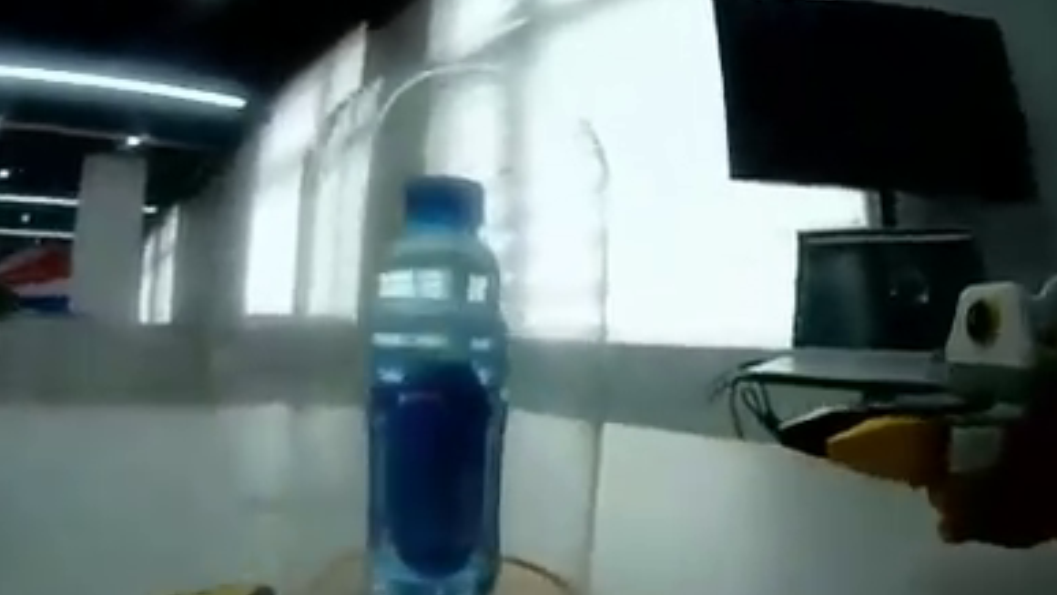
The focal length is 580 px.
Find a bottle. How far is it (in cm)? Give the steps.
Position in the image: (441, 364)
Endpoints: (370, 398), (506, 398)
Size in pixels = 506 - 370 = 136 px
Physical size ≈ 6.4 cm
Depth = focal length × physical size / size in pixels = 580 × 6.4 / 136 = 27.3 cm
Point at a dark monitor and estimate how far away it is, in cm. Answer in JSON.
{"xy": [848, 91], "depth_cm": 77.9}
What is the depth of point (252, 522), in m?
0.445
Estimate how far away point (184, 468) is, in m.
0.595
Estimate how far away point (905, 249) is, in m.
0.810
